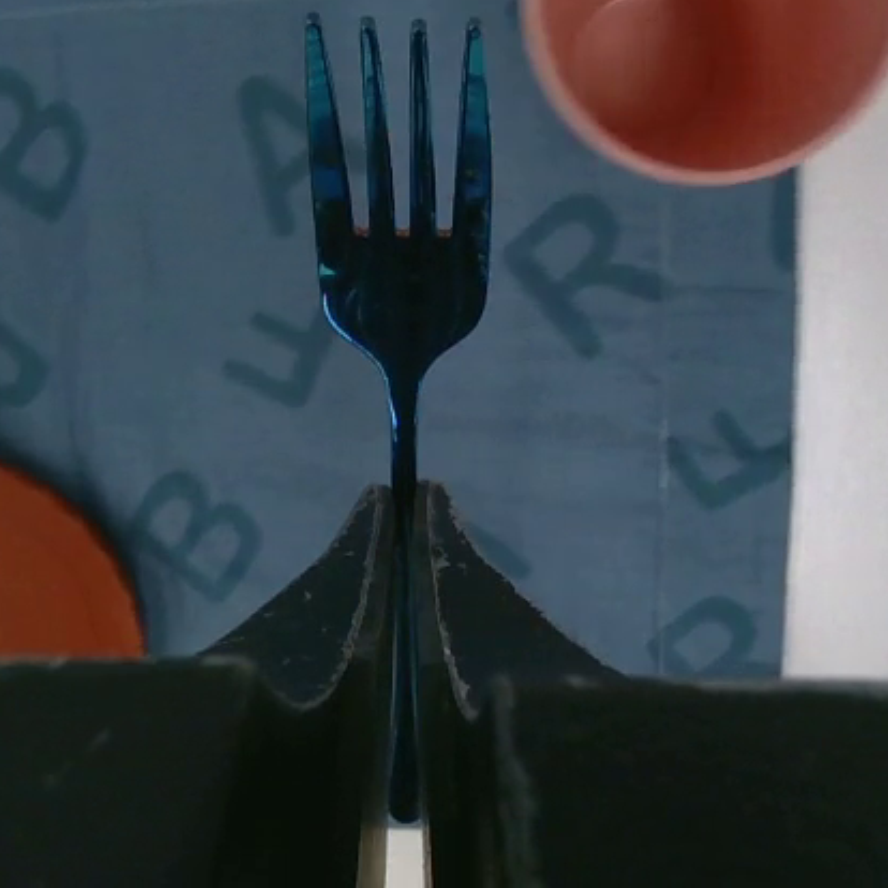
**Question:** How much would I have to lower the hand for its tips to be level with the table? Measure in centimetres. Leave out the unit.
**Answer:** 20

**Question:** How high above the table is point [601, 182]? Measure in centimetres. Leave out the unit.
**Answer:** 0

